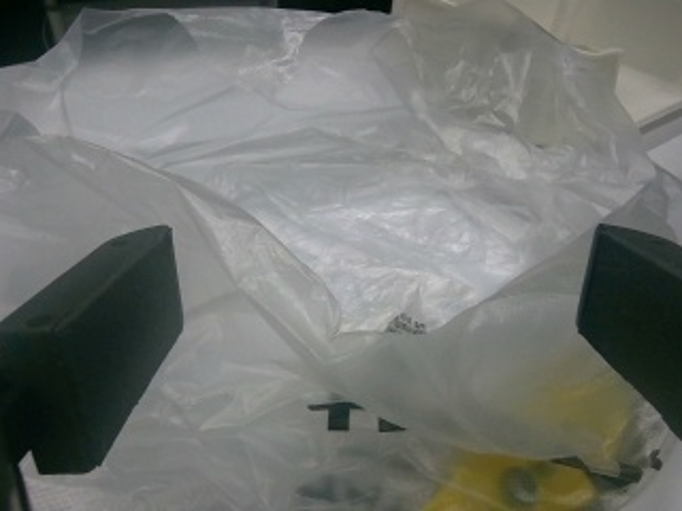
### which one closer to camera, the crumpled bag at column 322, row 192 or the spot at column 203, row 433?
spot at column 203, row 433

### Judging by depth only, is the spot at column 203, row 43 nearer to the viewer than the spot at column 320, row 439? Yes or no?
no

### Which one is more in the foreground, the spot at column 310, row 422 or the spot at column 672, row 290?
spot at column 672, row 290

